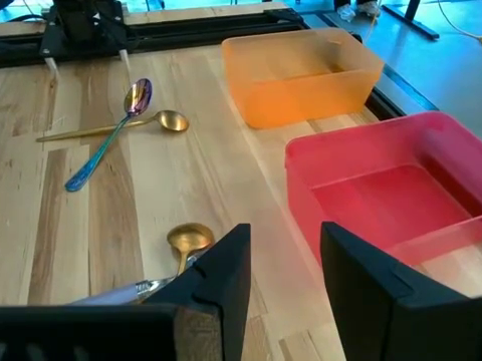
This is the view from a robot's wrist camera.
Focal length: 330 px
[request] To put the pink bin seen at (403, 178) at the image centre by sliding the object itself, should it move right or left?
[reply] left
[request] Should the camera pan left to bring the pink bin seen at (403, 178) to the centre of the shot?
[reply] no
